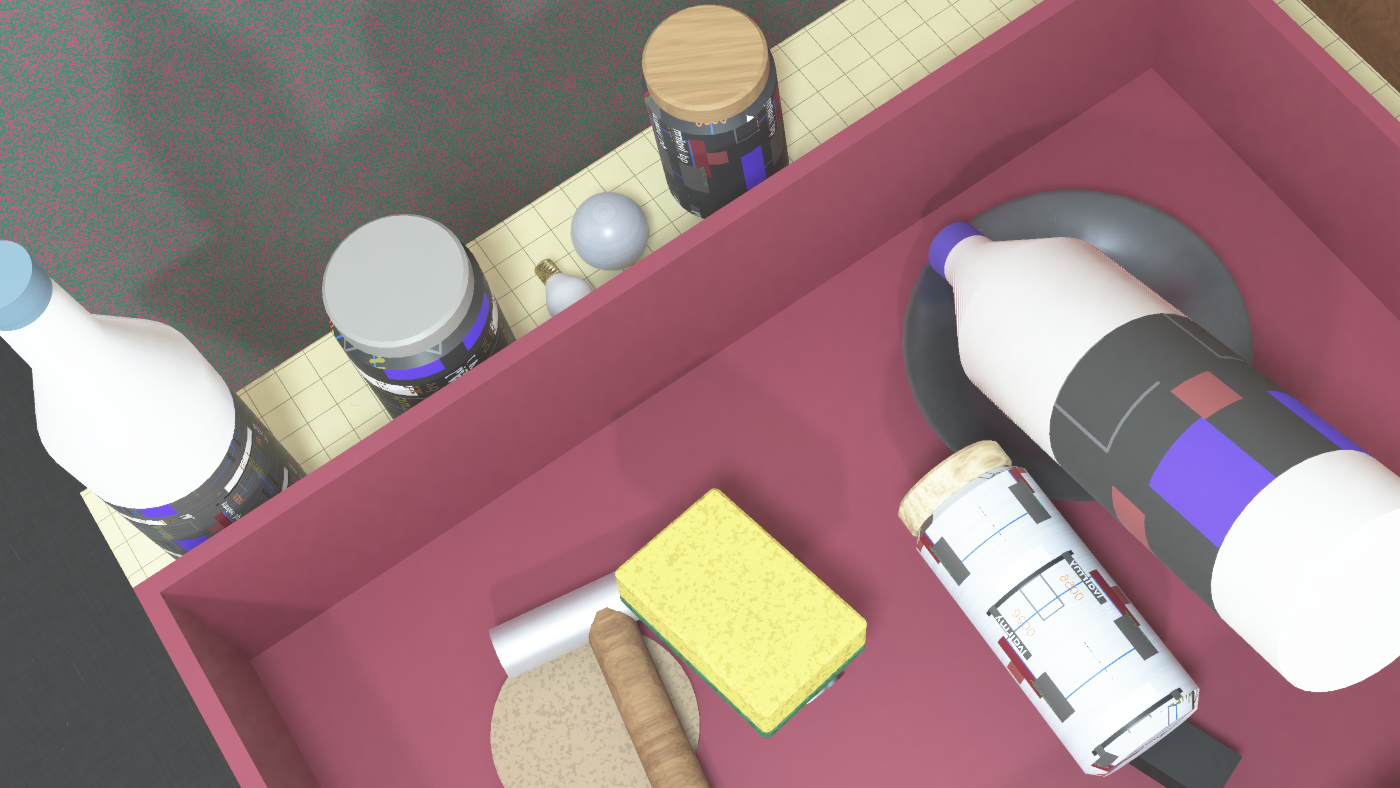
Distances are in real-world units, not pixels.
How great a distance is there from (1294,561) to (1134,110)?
1.248ft

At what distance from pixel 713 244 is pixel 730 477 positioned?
0.133 meters

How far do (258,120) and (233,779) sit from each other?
0.756 metres

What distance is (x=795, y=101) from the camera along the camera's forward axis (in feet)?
3.321

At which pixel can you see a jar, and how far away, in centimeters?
(411, 308), 81.7 centimeters

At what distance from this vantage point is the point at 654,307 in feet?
2.853

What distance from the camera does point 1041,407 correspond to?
79.7 cm

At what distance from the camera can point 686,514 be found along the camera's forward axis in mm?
817

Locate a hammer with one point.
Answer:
(619,668)

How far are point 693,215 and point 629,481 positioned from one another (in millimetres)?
161

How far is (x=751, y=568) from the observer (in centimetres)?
80.1

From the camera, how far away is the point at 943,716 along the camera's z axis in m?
0.860

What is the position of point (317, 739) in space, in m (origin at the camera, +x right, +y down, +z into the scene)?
(-0.191, 0.173, 0.892)

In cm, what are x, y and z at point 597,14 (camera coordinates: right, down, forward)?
(-7.4, -27.3, 128.3)

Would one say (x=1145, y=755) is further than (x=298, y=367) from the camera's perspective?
No

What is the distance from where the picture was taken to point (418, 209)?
1339mm

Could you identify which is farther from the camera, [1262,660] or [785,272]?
[785,272]

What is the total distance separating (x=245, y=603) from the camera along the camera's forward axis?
862 millimetres

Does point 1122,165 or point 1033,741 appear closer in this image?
point 1033,741
